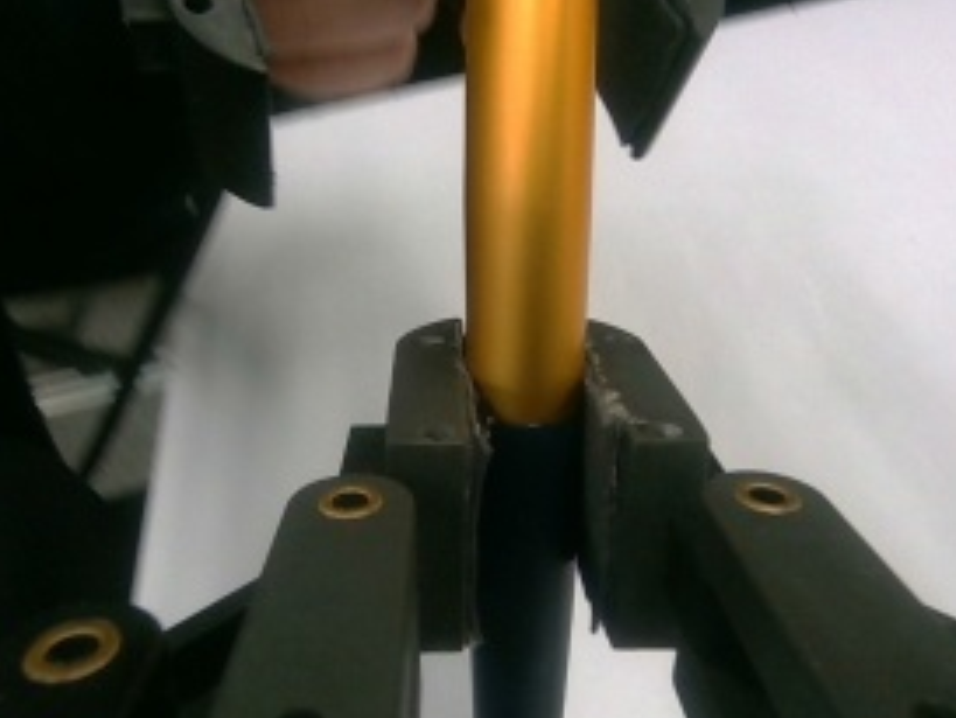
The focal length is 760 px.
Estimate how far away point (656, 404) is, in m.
0.085
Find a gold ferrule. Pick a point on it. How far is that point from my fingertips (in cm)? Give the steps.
Where the fingertips would meet: pixel (517, 453), depth ~ 11.2 cm
Gold ferrule: pixel (527, 26), depth ~ 7.9 cm
Ahead = object depth - fingertip depth = 7.9 - 11.2 = -3.3 cm
Right of the fingertips ~ -0.2 cm
Down from the fingertips ~ -4.7 cm
Total distance = sqrt(ahead**2 + right**2 + down**2) = sqrt((-3.3)**2 + (-0.2)**2 + (-4.7)**2) = 5.7 cm
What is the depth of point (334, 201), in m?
0.396
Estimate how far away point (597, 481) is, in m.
0.087
